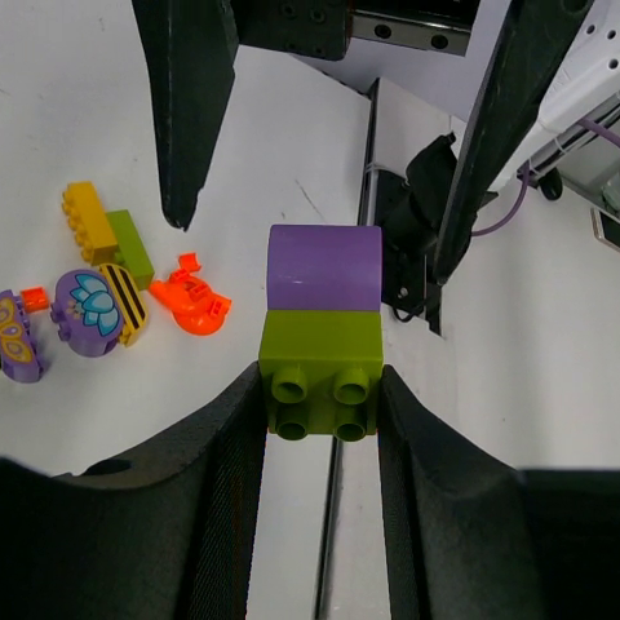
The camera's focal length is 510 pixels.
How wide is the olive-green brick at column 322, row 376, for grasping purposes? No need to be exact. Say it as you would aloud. Three centimetres.
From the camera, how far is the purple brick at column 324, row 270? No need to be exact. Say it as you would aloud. Fourteen centimetres.
